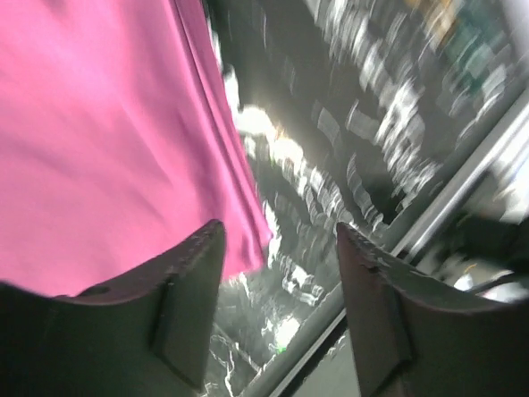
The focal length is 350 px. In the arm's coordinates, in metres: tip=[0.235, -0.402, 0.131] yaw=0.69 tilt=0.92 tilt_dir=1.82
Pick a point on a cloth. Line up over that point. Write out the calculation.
Cloth: at (121, 156)
Where the gripper would land: (206, 202)
Error right in the picture ≈ -0.054 m
Error up in the picture ≈ 0.032 m
Picture right, in the arm's axes = (cos(yaw), sin(yaw)) = (cos(0.69), sin(0.69)) = (0.771, 0.637)
Picture up, in the arm's axes = (-sin(yaw), cos(yaw)) = (-0.637, 0.771)
Move = error right × picture right + error up × picture up = -0.054 × (0.771, 0.637) + 0.032 × (-0.637, 0.771) = (-0.062, -0.010) m
Goal = tip + move = (0.235, -0.402) + (-0.062, -0.010) = (0.173, -0.412) m
Distance to move = √((-0.062)² + (-0.010)²) = 0.063 m
Already lined up (within 0.02 m)? 0.063 ≥ 0.02, so no
